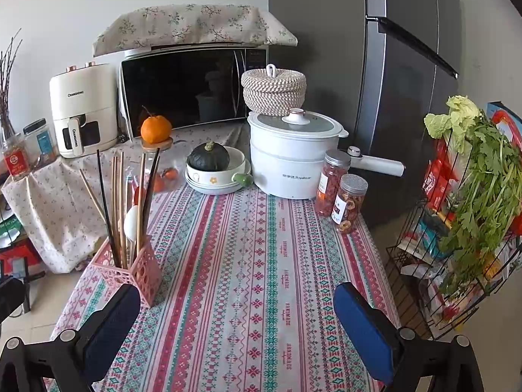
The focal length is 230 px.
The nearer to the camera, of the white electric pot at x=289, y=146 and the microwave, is the white electric pot.
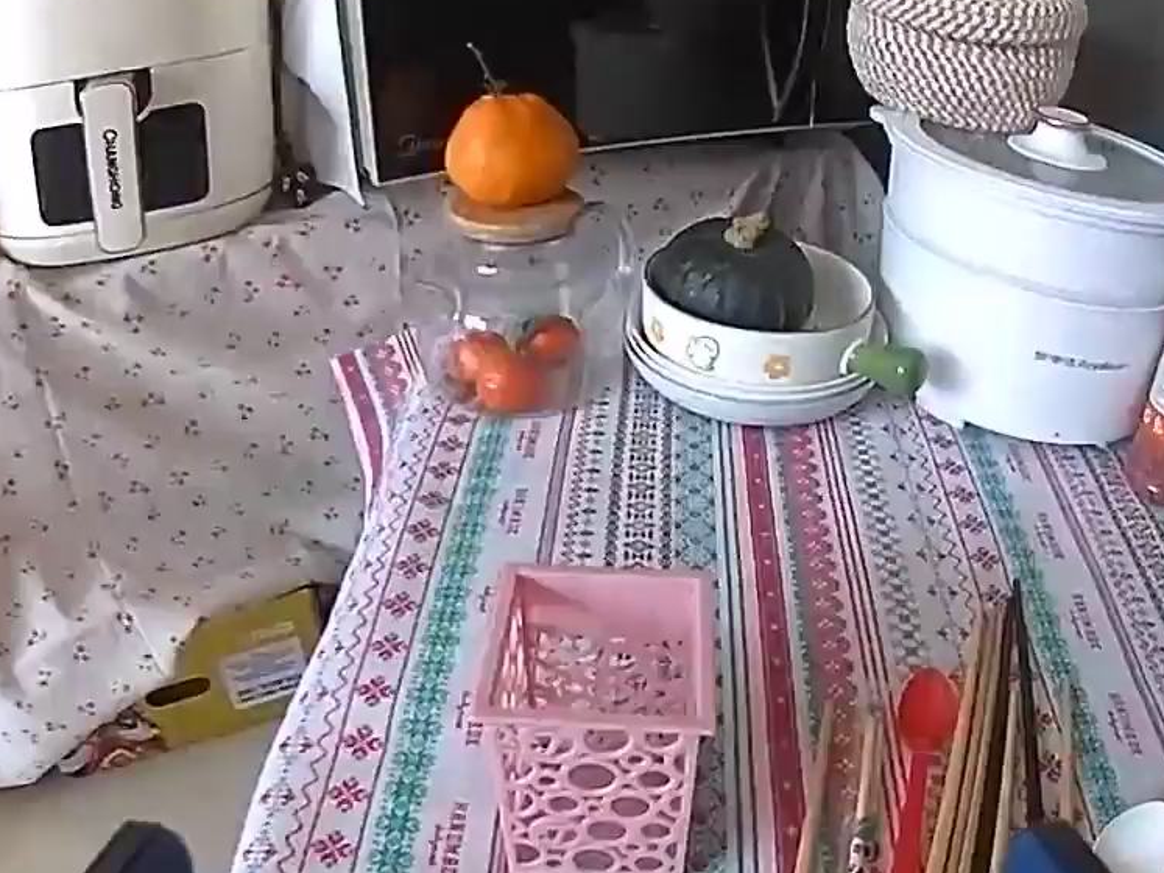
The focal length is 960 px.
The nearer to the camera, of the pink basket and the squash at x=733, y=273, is the pink basket.
